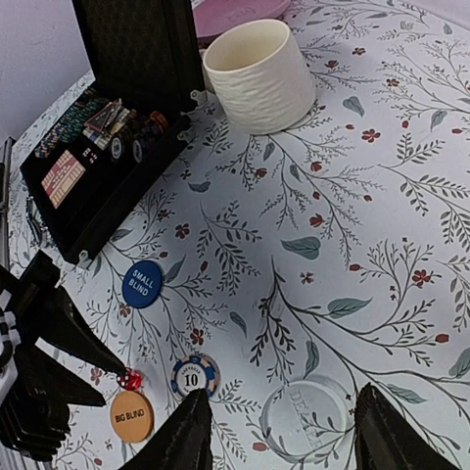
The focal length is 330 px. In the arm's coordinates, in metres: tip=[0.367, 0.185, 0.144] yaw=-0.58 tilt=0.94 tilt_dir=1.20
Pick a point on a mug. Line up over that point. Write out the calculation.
Mug: at (260, 78)
Going straight down, the gripper lands at: (336, 394)
Error right in the picture ≈ -0.033 m
Error up in the picture ≈ 0.247 m
Picture right, in the arm's axes = (cos(yaw), sin(yaw)) = (cos(-0.58), sin(-0.58)) = (0.836, -0.548)
Picture up, in the arm's axes = (-sin(yaw), cos(yaw)) = (0.548, 0.836)
Move = error right × picture right + error up × picture up = -0.033 × (0.836, -0.548) + 0.247 × (0.548, 0.836) = (0.108, 0.225) m
New position = tip + move = (0.367, 0.185) + (0.108, 0.225) = (0.475, 0.410) m
Distance to move = √(0.108² + 0.225²) = 0.250 m
Lined up to begin with (within 0.02 m)? 0.250 ≥ 0.02, so no
